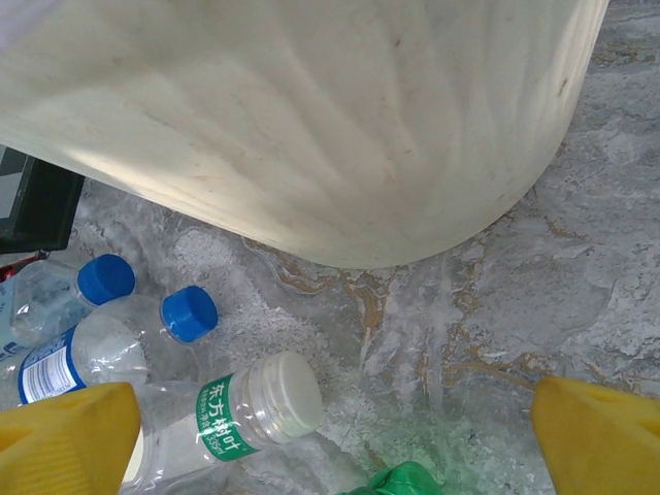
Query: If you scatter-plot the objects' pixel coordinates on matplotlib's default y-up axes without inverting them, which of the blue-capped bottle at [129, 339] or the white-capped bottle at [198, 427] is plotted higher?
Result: The white-capped bottle.
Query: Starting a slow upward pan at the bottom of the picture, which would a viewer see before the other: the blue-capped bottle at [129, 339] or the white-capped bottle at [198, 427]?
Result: The white-capped bottle.
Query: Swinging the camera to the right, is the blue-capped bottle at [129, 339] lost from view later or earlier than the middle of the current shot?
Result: Earlier.
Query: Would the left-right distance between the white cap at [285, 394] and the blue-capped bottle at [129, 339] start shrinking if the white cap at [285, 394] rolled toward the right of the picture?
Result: No.
